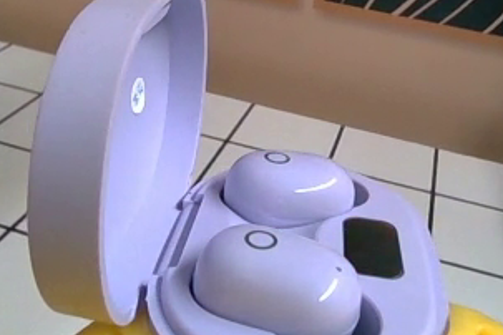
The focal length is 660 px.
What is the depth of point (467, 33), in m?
0.698
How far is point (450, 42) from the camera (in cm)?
70.6
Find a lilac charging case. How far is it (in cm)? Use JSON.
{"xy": [122, 226], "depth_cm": 8.8}
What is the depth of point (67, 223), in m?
0.066
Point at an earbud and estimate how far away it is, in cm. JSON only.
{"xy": [269, 279], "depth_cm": 7.8}
